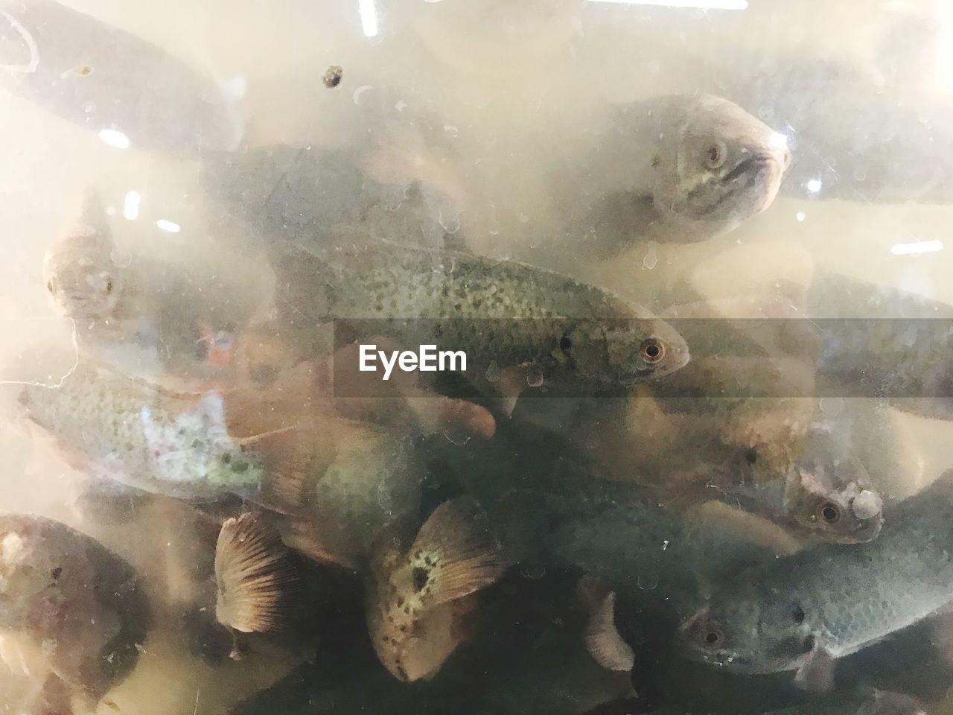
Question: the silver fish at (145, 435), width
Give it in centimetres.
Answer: 4 cm

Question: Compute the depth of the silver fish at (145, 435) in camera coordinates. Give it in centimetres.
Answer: 31 cm

